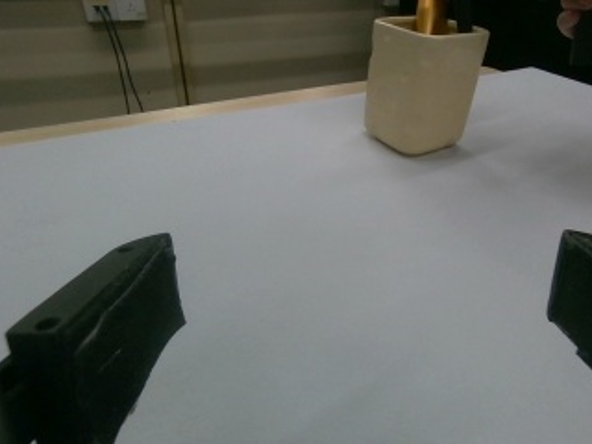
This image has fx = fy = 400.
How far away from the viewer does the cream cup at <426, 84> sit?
~33 centimeters
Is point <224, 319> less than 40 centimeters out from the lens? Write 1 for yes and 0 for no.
1
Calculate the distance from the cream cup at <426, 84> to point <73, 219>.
~29 centimeters
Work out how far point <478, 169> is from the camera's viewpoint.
~36 centimeters
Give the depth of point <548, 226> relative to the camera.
~29 centimeters
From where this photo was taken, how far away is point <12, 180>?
~33 centimeters
